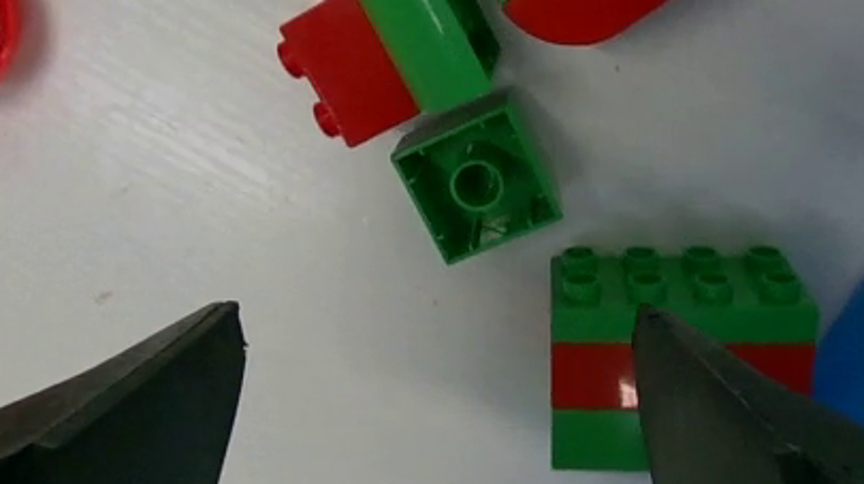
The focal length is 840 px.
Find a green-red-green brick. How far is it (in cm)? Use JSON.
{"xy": [743, 297], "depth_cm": 20.4}
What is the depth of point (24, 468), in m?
0.08
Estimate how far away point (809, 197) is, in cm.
21.8
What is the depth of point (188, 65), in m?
0.22
